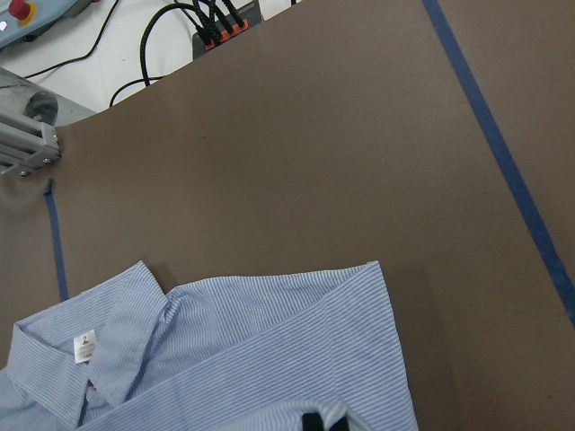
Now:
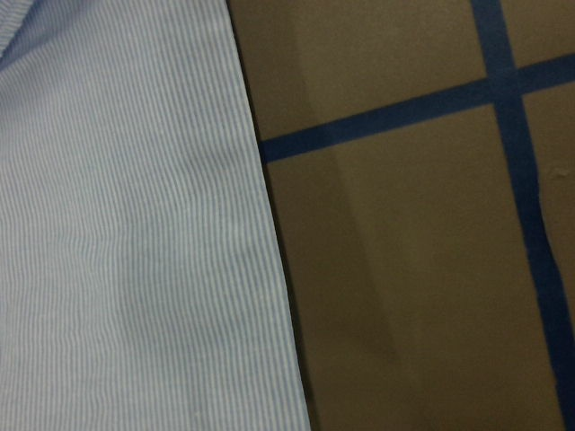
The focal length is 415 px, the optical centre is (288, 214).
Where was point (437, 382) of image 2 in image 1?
out of view
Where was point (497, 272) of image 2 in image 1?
out of view
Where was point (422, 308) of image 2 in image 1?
out of view
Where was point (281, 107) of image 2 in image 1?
out of view
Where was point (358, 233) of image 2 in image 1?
out of view
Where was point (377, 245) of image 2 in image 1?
out of view
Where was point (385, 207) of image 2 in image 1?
out of view
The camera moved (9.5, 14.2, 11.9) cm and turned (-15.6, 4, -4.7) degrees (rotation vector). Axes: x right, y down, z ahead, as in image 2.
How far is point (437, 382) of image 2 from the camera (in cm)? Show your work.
Match in image 1: out of view, so can't triangulate
Estimated depth ≈ 16.7 cm
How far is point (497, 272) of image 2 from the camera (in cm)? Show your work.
Match in image 1: out of view, so can't triangulate
Estimated depth ≈ 15.9 cm
